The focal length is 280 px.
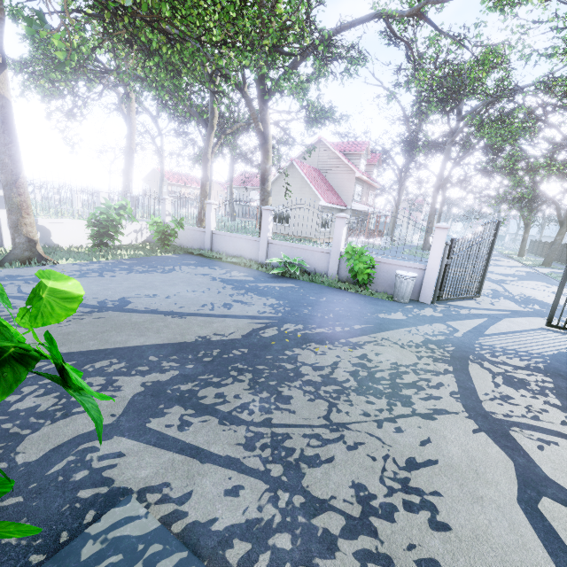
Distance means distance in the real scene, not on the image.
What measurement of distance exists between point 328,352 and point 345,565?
332cm

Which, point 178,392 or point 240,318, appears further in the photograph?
point 240,318

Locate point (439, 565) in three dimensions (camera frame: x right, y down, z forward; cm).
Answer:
(116, 210, 211)

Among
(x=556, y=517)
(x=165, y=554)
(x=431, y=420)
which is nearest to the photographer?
(x=165, y=554)

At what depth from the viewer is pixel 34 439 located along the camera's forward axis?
2.79m

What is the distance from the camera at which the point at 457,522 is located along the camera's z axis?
244 cm

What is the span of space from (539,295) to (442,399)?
12689mm

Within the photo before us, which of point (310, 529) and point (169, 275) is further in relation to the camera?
point (169, 275)

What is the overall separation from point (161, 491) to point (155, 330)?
3362 millimetres

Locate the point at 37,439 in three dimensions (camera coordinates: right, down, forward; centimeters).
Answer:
(-243, 154, 280)

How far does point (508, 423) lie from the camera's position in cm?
380

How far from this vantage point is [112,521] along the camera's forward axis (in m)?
2.03

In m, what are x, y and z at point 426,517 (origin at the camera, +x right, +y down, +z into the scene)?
(1.23, 2.02, 2.45)

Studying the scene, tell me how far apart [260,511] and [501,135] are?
21173 millimetres

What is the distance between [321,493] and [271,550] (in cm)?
64

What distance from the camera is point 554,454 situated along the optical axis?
334 centimetres

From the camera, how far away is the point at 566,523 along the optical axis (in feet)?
8.30

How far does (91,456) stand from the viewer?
2.68 meters

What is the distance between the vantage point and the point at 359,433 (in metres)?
3.33

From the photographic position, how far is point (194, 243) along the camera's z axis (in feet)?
47.9

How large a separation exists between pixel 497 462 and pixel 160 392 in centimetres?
403

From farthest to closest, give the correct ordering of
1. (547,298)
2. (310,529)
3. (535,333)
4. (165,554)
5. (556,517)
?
(547,298) > (535,333) > (556,517) > (310,529) > (165,554)
